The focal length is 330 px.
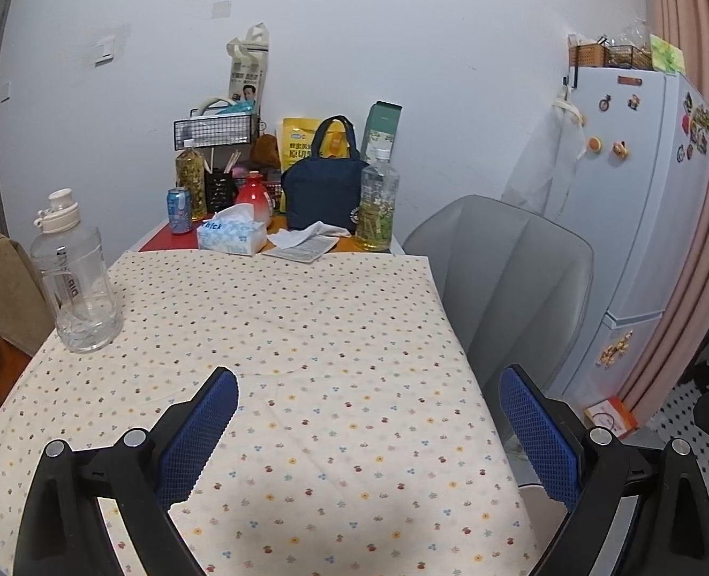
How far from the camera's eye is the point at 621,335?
2.951 ft

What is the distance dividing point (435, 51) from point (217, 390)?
120.5 centimetres

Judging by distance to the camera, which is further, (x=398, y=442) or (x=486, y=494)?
(x=398, y=442)

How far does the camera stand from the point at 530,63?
0.91m

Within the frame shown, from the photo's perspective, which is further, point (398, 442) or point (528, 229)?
point (528, 229)

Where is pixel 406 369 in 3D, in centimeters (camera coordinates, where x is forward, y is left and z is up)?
(43.3, -6.9, -11.0)

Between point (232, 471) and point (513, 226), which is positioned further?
point (513, 226)

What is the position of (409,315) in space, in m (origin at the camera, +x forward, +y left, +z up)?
(0.547, -0.092, -0.045)

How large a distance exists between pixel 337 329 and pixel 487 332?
395mm

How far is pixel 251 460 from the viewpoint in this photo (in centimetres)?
29.1

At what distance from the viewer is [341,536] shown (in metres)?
0.23

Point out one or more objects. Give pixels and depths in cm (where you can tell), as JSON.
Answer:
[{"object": "paper slip", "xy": [308, 242], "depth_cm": 76.6}, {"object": "clear water bottle", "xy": [75, 277]}, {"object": "tissue box", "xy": [231, 237], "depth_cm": 65.2}, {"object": "blue bag", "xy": [322, 191], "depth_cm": 77.2}]

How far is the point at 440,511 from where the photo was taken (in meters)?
0.25

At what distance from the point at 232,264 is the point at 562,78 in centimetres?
137.7

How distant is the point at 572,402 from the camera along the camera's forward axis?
105.8 cm

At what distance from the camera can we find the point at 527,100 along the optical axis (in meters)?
0.99

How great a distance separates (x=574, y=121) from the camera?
0.92m

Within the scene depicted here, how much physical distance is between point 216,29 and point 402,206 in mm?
937
